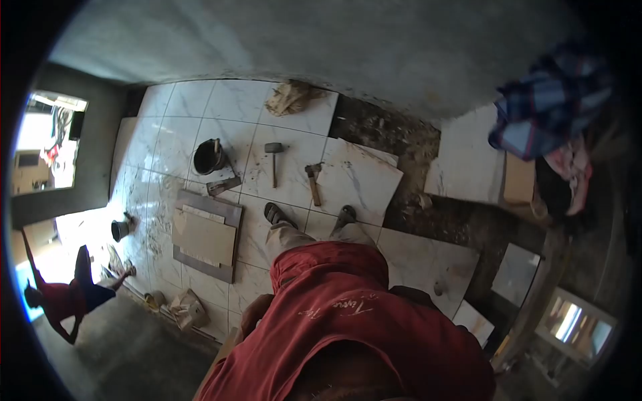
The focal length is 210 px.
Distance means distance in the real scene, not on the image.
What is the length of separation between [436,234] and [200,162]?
187.7 centimetres

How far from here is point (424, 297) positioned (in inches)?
18.81

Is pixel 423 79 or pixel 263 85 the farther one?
pixel 263 85

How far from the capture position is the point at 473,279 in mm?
1554

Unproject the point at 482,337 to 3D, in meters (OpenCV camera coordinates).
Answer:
(1.295, 1.072, 1.076)

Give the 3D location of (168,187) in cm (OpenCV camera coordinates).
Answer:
(-142.0, -19.7, 143.7)

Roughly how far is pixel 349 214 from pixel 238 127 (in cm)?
104.7

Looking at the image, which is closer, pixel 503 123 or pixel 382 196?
pixel 503 123

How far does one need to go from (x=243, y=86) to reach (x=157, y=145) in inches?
41.68

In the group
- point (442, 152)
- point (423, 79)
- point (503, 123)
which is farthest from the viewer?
point (442, 152)

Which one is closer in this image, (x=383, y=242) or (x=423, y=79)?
(x=423, y=79)

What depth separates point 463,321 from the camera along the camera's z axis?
56.71 inches

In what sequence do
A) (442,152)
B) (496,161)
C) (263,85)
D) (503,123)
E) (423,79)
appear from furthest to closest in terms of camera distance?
(263,85) > (442,152) > (423,79) > (496,161) > (503,123)

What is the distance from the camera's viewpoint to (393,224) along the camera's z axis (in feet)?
4.666

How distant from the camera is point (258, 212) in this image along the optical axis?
1.416 meters

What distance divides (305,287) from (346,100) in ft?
4.454

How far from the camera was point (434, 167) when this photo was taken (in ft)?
4.296

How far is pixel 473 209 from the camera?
1437mm

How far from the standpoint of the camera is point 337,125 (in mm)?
1360

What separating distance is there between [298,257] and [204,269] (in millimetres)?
1365

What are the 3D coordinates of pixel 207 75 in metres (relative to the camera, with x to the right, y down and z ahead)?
(-0.948, -1.065, 1.173)

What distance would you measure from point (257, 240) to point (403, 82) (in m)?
1.423

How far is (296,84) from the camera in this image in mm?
1187
